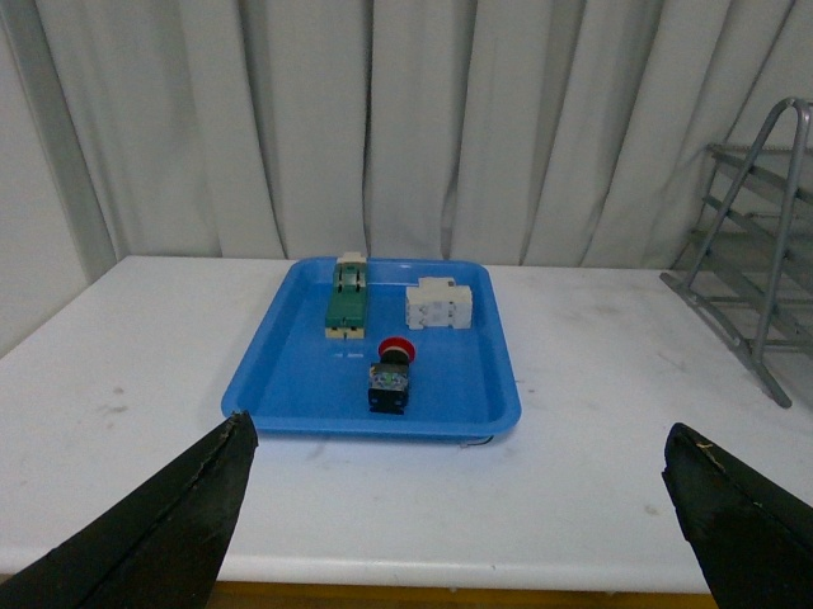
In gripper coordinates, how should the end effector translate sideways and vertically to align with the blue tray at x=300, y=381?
Left: 11.5 cm, then down: 24.7 cm
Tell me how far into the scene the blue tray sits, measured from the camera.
Around 51.2 cm
